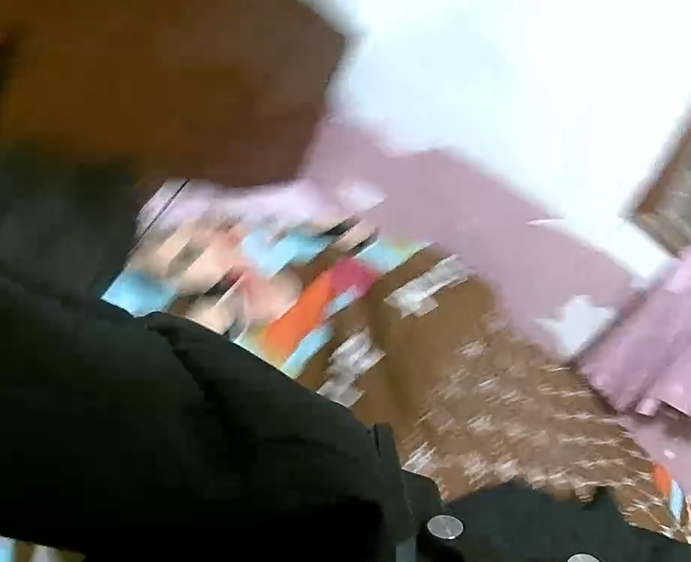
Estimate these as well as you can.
How far back from the lens is point (366,200), in inches? Digits only. 51.5
I need to know which is nearer the camera, point (429,221) or point (262,348). point (262,348)
Please identify which of point (357,195) and point (615,203) is nearest the camera. point (615,203)
how far away is point (502,223) from the camera in this shot
(in inches) Digits only. 46.3
how far away is point (502,73) from the camera in this shot
(in inches) Digits only. 43.1
